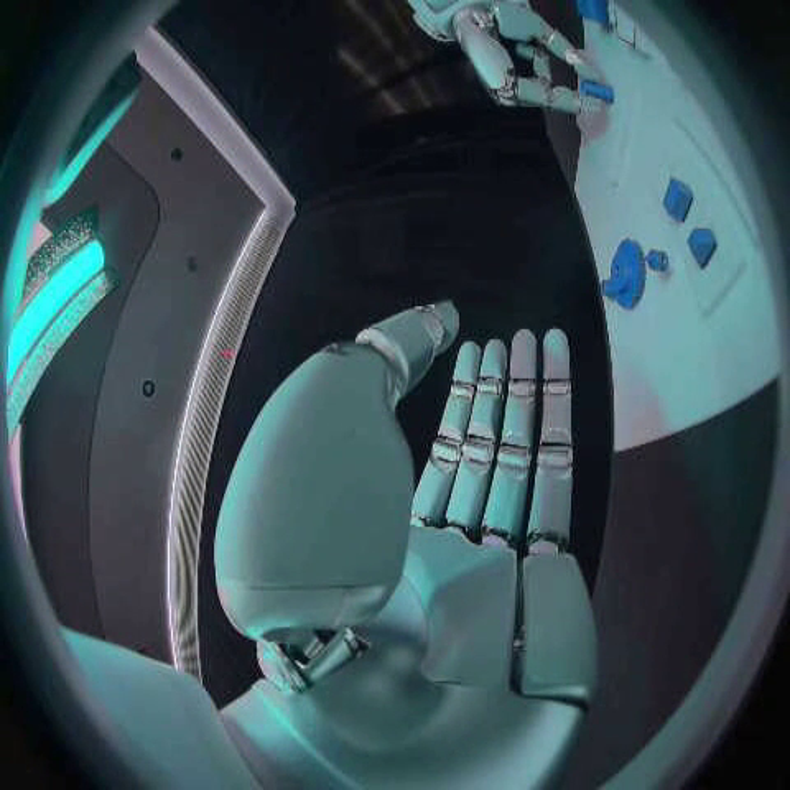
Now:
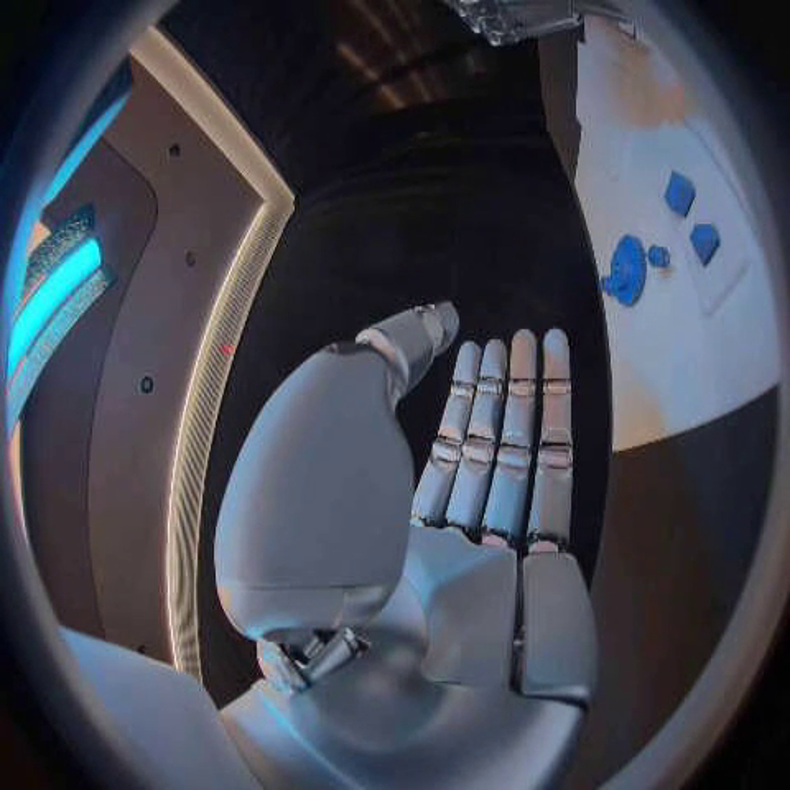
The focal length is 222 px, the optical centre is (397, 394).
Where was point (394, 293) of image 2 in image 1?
[394, 296]
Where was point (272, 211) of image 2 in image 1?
[273, 216]
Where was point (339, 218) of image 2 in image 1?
[340, 222]
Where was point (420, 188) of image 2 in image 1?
[420, 192]
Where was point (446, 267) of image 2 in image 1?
[446, 270]
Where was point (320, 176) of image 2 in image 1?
[320, 181]
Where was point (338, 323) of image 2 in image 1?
[338, 325]
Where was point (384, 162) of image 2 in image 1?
[384, 166]
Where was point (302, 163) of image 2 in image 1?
[302, 168]
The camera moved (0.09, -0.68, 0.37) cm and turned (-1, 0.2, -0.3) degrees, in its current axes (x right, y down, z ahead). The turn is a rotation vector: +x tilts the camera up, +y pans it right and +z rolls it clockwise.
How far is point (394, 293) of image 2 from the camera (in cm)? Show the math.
Same point in image 1: (394, 296)
Lens distortion: too large to triangulate
Depth ≈ 77.6 cm
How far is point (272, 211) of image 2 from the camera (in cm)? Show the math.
Same point in image 1: (273, 216)
Lens distortion: too large to triangulate
Depth ≈ 128.5 cm
